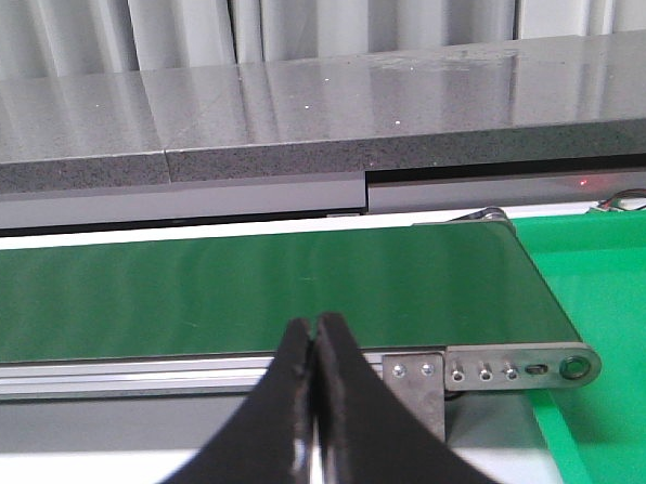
Would the gripper still be short of the green bin at [606, 290] after advancing 30 in in the direction it points? (Y/N)
N
Left/right offset of the green bin at [606, 290] with respect to the end effector? Round it.
I need to move sideways to line up with the green bin at [606, 290], and the move is 9 in to the right.
